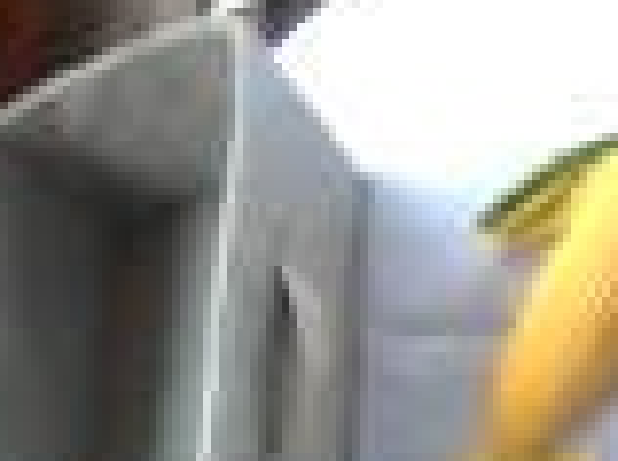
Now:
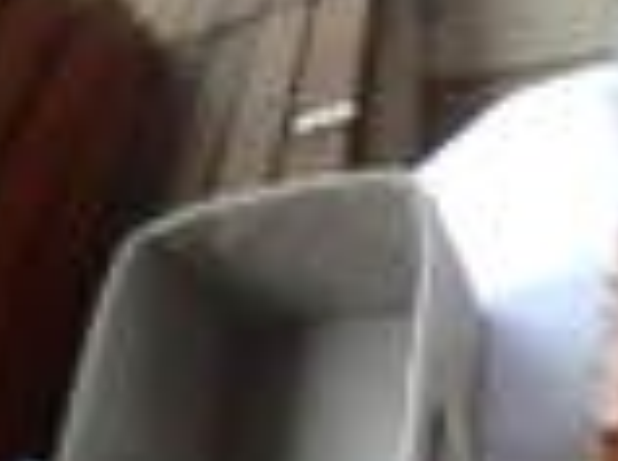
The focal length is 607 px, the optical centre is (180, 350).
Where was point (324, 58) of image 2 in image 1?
out of view
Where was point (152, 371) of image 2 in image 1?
[16, 270]
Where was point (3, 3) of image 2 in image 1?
out of view
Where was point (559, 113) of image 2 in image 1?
out of view
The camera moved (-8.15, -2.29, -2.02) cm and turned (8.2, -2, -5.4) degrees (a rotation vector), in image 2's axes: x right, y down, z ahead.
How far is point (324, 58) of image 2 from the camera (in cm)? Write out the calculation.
In image 1: out of view, so can't triangulate
Depth by eye ≈ 124.7 cm
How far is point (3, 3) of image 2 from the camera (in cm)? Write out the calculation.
In image 1: out of view, so can't triangulate
Depth by eye ≈ 131.4 cm
